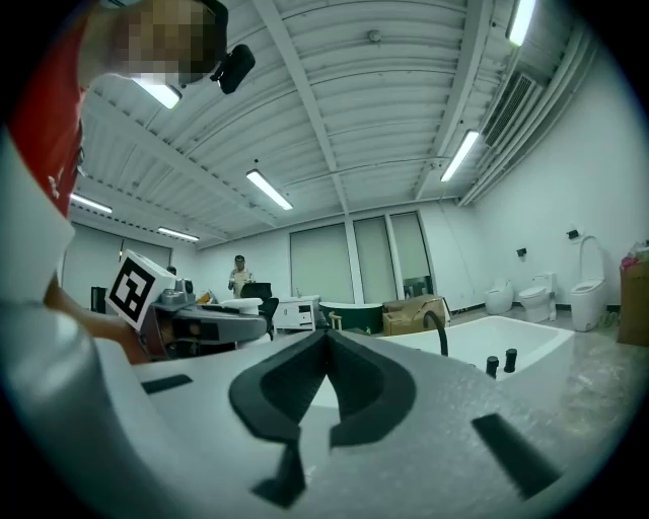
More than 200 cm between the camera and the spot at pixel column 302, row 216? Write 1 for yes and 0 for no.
1
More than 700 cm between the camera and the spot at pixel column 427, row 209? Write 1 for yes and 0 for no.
0
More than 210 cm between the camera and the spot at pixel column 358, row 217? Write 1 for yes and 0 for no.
1
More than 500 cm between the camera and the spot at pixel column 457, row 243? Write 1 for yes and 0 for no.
0
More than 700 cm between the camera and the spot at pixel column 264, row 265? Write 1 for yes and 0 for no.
0
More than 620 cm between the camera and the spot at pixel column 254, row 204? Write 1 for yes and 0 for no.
0
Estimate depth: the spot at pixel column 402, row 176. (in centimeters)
~269 cm.
